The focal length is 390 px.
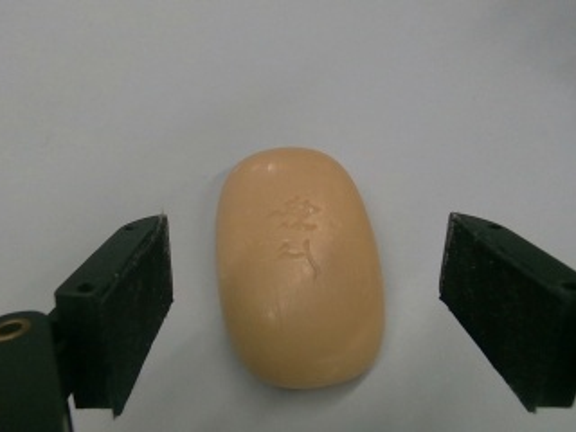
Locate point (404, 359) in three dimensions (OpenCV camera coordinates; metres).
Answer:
(0.041, 0.051, 0.141)

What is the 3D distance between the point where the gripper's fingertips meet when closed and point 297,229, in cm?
2.3

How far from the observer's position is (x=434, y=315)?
149 millimetres

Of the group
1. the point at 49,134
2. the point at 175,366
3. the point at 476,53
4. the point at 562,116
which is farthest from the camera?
the point at 476,53

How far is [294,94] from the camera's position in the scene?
0.201m

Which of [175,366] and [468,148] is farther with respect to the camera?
[468,148]

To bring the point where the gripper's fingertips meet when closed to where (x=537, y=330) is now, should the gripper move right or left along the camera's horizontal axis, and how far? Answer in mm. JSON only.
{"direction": "right", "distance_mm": 41}

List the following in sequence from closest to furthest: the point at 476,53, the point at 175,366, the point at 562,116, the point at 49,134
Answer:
1. the point at 175,366
2. the point at 49,134
3. the point at 562,116
4. the point at 476,53

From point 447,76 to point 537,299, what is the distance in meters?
0.172

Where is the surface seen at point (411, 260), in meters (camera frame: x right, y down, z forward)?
(0.049, 0.018, 0.160)

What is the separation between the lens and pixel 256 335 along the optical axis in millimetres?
123

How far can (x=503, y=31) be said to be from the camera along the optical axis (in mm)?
233

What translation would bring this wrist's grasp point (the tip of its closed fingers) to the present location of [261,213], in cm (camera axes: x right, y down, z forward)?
(-1.3, -0.9, 2.6)

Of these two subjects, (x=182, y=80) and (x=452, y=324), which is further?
(x=182, y=80)

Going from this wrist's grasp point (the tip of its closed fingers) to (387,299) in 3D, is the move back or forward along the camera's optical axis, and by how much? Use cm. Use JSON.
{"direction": "forward", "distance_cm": 3.7}

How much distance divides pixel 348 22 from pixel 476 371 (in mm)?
194

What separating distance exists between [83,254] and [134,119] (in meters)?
0.072

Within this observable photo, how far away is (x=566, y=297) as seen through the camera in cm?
6.6

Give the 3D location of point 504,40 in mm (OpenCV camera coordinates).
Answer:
(123, -100, 229)

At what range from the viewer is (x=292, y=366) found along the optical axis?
0.121 m

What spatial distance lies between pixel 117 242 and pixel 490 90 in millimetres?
203

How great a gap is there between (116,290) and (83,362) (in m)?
0.013

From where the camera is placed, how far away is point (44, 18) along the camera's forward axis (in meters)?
0.222

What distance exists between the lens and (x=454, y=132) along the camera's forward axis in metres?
0.194

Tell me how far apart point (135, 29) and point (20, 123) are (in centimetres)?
8.4

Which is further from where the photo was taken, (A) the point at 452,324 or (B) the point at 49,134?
(B) the point at 49,134

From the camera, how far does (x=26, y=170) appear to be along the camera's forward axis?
171 millimetres
